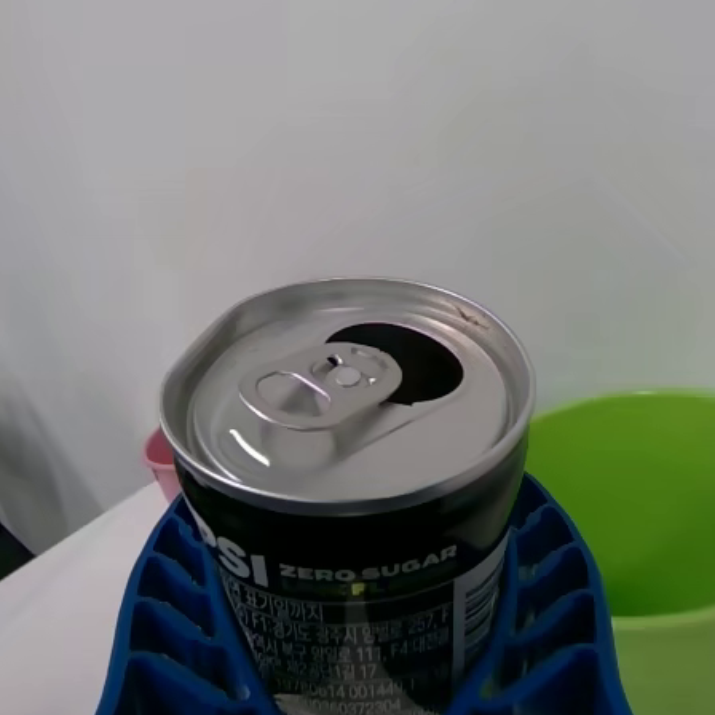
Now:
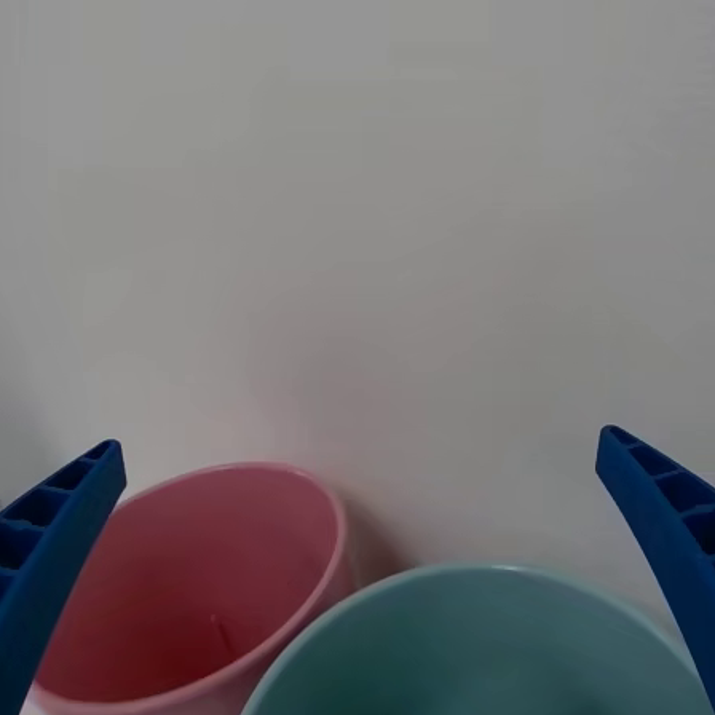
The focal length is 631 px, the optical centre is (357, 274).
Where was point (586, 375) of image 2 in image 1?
[433, 264]
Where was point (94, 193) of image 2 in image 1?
[161, 217]
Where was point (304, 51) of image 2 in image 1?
[273, 112]
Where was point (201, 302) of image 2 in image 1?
[236, 275]
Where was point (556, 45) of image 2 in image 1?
[385, 96]
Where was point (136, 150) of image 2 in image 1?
[186, 183]
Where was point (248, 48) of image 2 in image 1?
[244, 114]
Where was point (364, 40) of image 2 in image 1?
[302, 103]
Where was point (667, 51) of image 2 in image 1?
[429, 94]
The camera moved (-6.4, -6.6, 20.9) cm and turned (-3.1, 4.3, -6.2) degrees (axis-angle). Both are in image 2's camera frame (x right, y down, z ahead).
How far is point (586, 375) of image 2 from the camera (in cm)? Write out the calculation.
Match in image 1: (433, 264)
Lens distortion: small
With the camera's turn undone = (433, 264) rotated by (3.1, -4.3, 6.2) degrees = (388, 236)
Shift in x = 388 - 586 = -198 px
Pixels from centre = 388 - 357 = 31 px
Depth = (focal length · move right - pixels from centre · move ahead) / shift = (631 · (-6.4) - 31 · 20.9) / (-198) = (-4038.4 - 647.9) / (-198) = -4686.3 / (-198) = 23.7 cm
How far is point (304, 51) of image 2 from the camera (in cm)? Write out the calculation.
Match in image 1: (273, 112)
Lens distortion: small
With the camera's turn undone = (273, 112) rotated by (3.1, -4.3, 6.2) degrees = (243, 62)
Shift in x = 243 - 304 = -61 px
Pixels from centre = 243 - 357 = -114 px
Depth = (focal length · move right - pixels from centre · move ahead) / shift = (631 · (-6.4) - (-114) · 20.9) / (-61) = (-4038.4 - (-2382.6)) / (-61) = -1655.8 / (-61) = 27.1 cm
